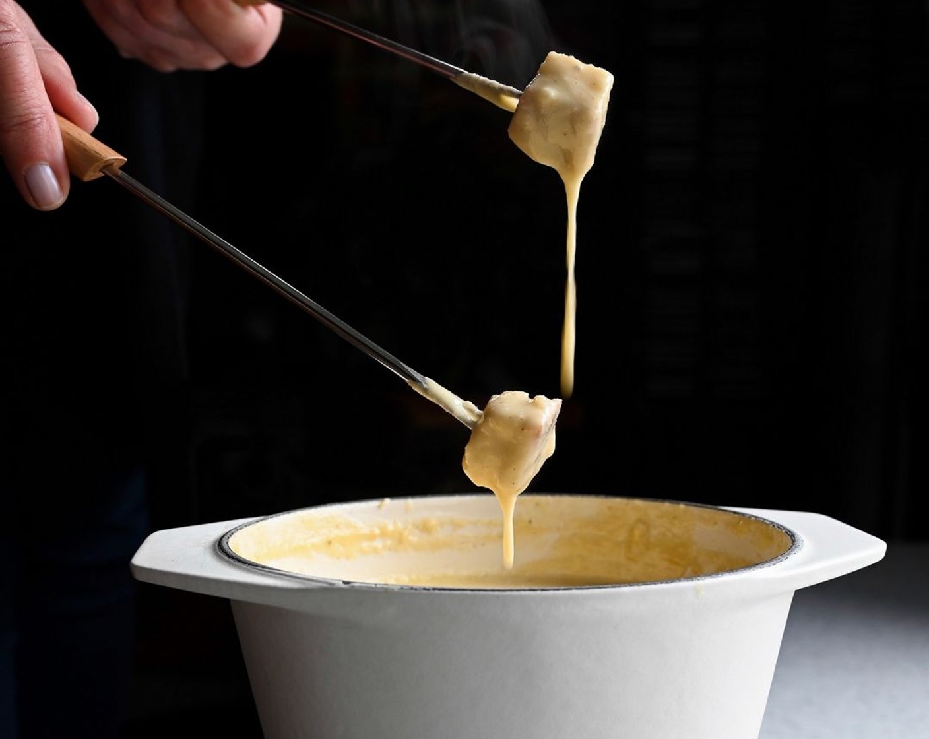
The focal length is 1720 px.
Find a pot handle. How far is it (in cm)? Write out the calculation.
Pixel: (209, 566)
Endpoints: (138, 549), (328, 586)
Apparent size = √((328 - 138)² + (586 - 549)²) = 194 px
Real size ≈ 5.7 cm
Distance from the camera = focal length × real size / apparent size = 1720 × 5.7 / 194 = 50.5 cm
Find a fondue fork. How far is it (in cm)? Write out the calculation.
Pixel: (109, 163)
Endpoints: (58, 119), (478, 420)
Apparent size = √((478 - 58)² + (420 - 119)²) = 517 px
Real size ≈ 16.7 cm
Distance from the camera = focal length × real size / apparent size = 1720 × 16.7 / 517 = 55.6 cm
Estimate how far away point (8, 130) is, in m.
0.554
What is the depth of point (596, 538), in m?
0.634
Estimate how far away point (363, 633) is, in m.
0.484
